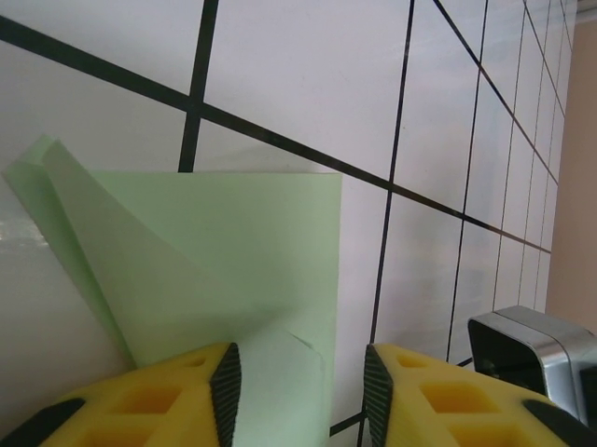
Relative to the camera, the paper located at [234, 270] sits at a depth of 10.1cm.
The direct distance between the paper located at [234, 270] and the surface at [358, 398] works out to 9.2cm.
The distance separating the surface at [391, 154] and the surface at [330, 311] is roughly 7.4cm.
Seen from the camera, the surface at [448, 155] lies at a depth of 21.0cm.
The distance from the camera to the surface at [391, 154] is 16.1cm.
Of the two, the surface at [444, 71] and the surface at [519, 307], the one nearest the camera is the surface at [519, 307].
